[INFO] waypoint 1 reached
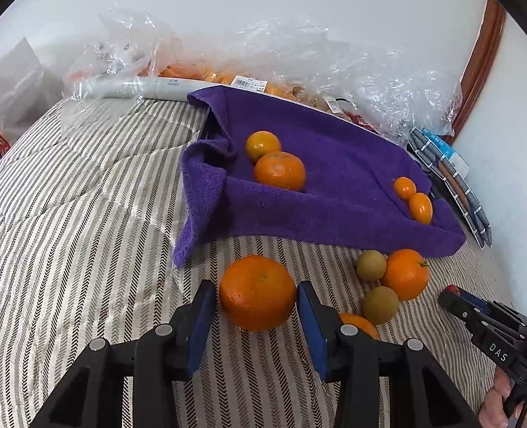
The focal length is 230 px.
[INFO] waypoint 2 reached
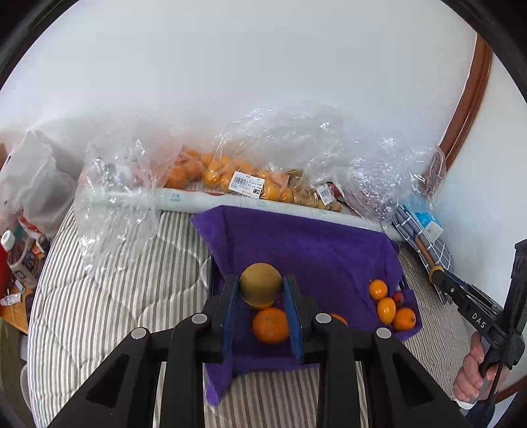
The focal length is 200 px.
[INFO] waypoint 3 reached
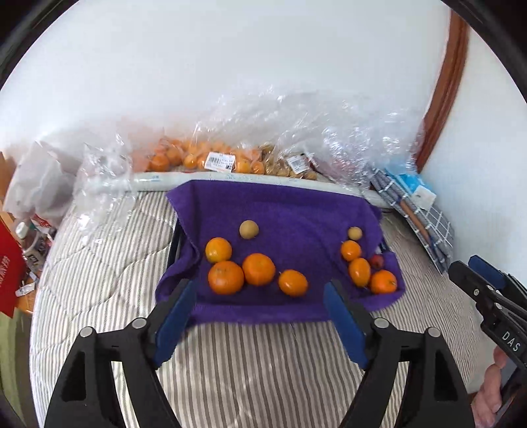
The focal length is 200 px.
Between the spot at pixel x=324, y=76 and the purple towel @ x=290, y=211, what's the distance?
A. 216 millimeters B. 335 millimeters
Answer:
B.
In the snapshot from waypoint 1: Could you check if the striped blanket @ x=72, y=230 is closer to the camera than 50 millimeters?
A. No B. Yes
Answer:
A.
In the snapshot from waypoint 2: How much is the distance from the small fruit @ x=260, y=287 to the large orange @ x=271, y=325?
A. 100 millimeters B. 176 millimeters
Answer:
A.
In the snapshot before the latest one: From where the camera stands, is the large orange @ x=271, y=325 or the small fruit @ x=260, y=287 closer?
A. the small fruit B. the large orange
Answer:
A.
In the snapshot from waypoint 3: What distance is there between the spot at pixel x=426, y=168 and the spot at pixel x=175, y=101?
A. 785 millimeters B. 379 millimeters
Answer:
A.
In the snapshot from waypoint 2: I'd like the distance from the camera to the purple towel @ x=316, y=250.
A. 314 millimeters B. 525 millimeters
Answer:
A.
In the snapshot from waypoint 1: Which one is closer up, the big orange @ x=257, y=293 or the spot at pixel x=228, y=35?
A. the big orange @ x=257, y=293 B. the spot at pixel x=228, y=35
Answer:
A.
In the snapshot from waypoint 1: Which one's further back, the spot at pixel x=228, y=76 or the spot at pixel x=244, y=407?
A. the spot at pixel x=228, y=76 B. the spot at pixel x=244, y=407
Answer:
A.
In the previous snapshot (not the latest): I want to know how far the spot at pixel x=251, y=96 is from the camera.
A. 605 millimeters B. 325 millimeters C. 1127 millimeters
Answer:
B.
